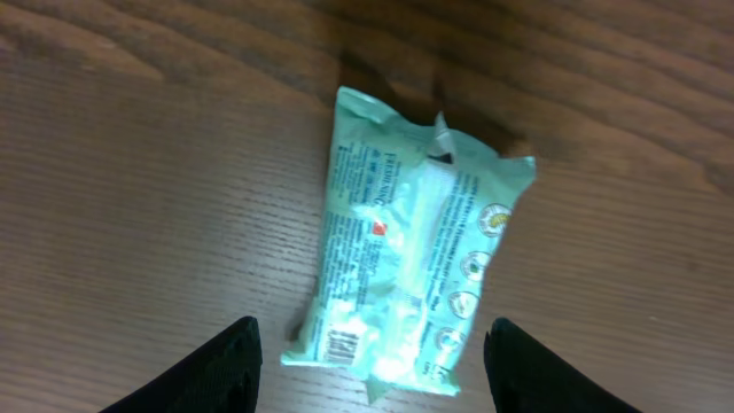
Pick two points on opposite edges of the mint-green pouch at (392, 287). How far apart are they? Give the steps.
True span ≈ 11.9 cm
Edge pixels: (366, 381), (441, 115)
Span in pixels = sqrt((441 - 366)^2 + (381 - 115)^2) = 276 px
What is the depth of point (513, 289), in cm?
18.2
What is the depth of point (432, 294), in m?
0.149
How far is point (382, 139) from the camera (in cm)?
14.0
